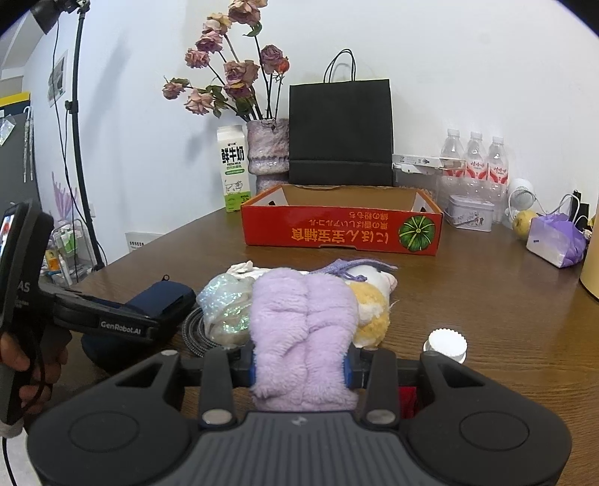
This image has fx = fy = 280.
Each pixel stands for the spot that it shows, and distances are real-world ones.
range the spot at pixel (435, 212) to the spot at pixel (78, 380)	52.8cm
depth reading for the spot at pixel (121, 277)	39.4cm
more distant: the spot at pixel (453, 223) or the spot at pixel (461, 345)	The spot at pixel (453, 223)
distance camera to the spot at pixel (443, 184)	58.2cm
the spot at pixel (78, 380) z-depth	19.0cm
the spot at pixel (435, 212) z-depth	40.8cm
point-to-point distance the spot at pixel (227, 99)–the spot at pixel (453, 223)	67.2cm
